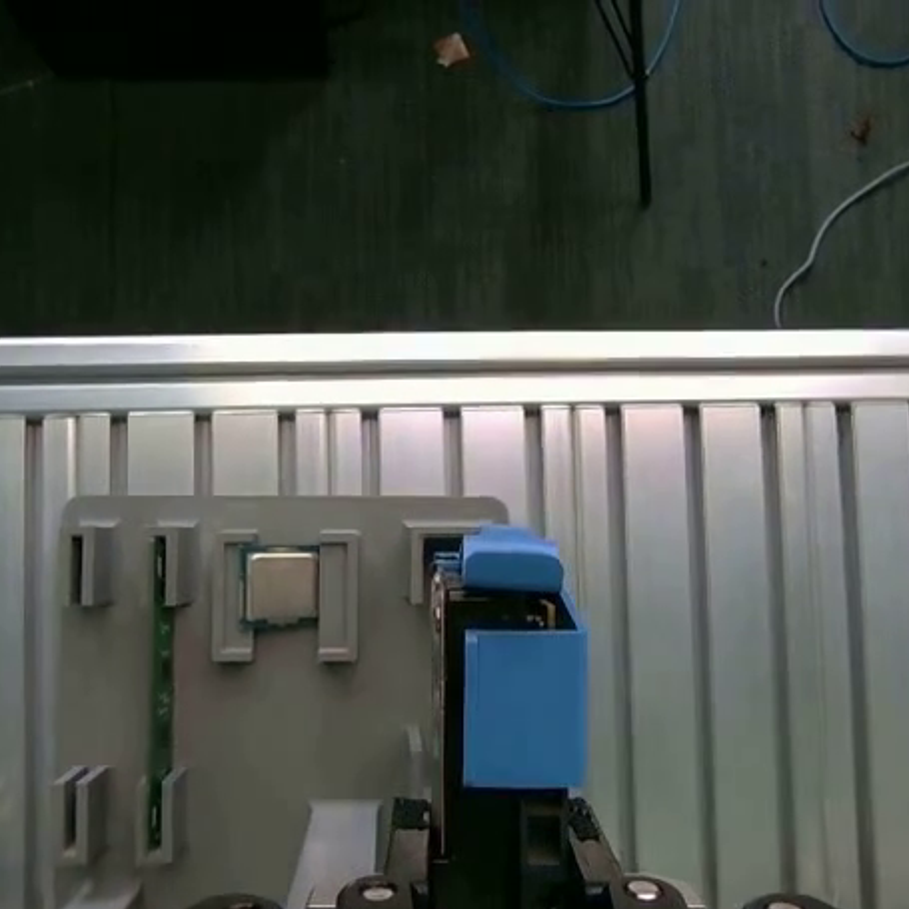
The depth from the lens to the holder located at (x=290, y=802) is 360 millimetres.
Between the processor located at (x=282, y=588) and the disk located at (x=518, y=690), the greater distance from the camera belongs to the processor.
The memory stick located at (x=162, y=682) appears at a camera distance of 345 millimetres.
